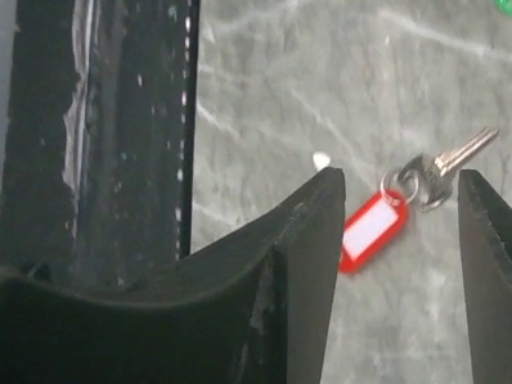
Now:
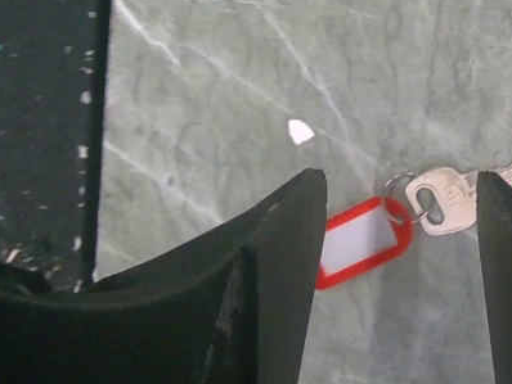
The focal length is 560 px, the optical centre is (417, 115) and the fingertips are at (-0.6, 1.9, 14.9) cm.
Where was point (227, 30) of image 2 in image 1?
[267, 106]
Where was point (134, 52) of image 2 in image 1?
[210, 135]
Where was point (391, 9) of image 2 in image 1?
[366, 65]
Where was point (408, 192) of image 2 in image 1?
[399, 181]
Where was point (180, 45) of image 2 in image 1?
[239, 123]
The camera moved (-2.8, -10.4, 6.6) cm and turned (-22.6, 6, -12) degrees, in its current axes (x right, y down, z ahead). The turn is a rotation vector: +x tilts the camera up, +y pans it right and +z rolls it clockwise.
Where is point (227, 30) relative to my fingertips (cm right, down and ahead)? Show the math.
In image 1: (267, 106)
Lens distortion: small
Corrected for the turn = (267, 106) rotated by (22.6, -6, 12) degrees = (214, -176)
Parallax in y = -176 − 30 = -206 px
Pixels from centre = -176 − 115 = -291 px
Depth = (focal length × move down − pixels from centre × move ahead) / parallax = (560 × (-10.4) − (-291) × 6.6) / (-206) = (-5824 − (-1920.6)) / (-206) = -3903.4 / (-206) = 18.9 cm
Right of the camera = (x − centre x) × depth / focal length = (227 − 417) × 18.9 / 560 = -6.4 cm
Down from the camera = (y − centre y) × depth / focal length = (30 − 115) × 18.9 / 560 = -2.9 cm
Offset = (right, down, depth) − fingertips = (-6.4, -2.9, 18.9) − (-0.6, 1.9, 14.9) = (-5.8, -4.8, 4.0) cm
Is that point where the fingertips would close? no
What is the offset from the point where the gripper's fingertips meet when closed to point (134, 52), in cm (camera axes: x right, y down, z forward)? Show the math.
In image 1: (210, 135)
Lens distortion: small
Corrected for the turn = (210, 135) rotated by (22.6, -6, 12) degrees = (144, -157)
Parallax in y = -157 − 52 = -209 px
Pixels from centre = -157 − 115 = -272 px
Depth = (focal length × move down − pixels from centre × move ahead) / parallax = (560 × (-10.4) − (-272) × 6.6) / (-209) = (-5824 − (-1795.2)) / (-209) = -4028.8 / (-209) = 19.3 cm
Right of the camera = (x − centre x) × depth / focal length = (134 − 417) × 19.3 / 560 = -9.8 cm
Down from the camera = (y − centre y) × depth / focal length = (52 − 115) × 19.3 / 560 = -2.2 cm
Offset = (right, down, depth) − fingertips = (-9.8, -2.2, 19.3) − (-0.6, 1.9, 14.9) = (-9.2, -4.1, 4.4) cm
Is that point where the fingertips would close? no
